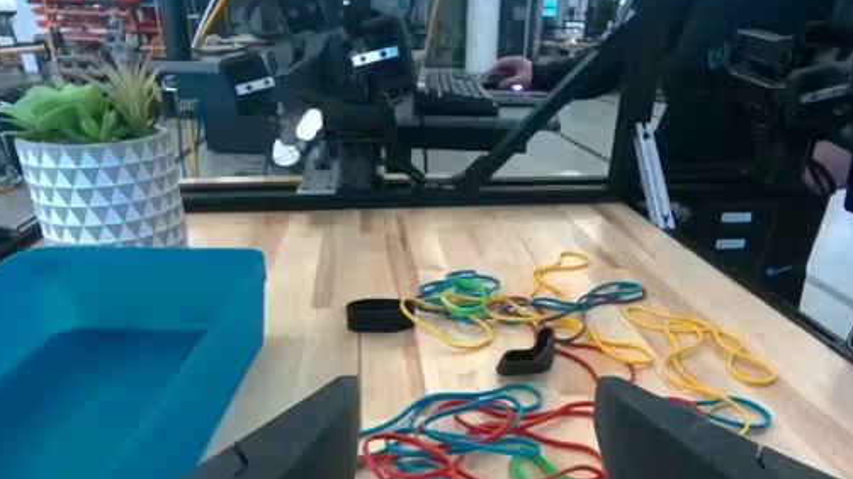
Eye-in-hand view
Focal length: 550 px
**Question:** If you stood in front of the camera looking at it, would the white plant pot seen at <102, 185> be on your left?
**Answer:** no

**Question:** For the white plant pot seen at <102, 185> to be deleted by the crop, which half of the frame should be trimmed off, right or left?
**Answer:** left

